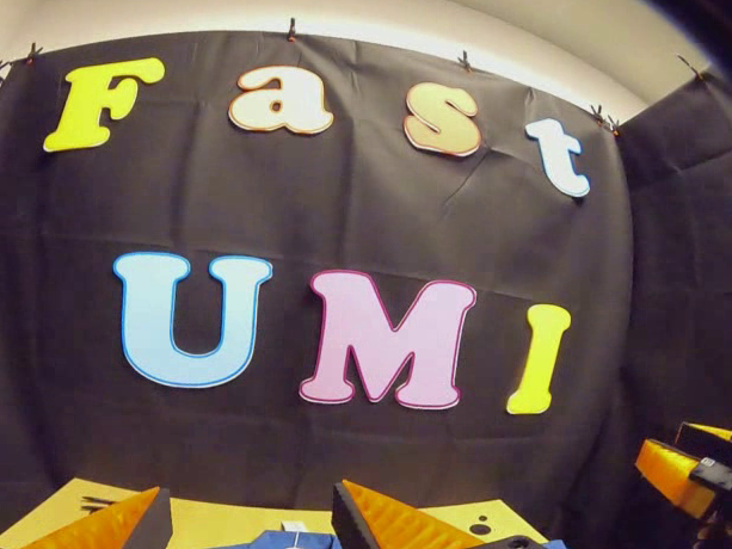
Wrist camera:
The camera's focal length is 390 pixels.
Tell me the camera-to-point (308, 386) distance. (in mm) About 749mm
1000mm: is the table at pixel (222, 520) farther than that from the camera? No
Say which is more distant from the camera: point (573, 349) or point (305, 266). Point (573, 349)
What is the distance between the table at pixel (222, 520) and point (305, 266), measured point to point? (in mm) About 638mm
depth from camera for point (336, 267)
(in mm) About 784mm
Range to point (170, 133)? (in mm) About 714mm
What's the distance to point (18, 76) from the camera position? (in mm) About 595mm
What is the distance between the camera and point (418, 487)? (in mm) About 810mm
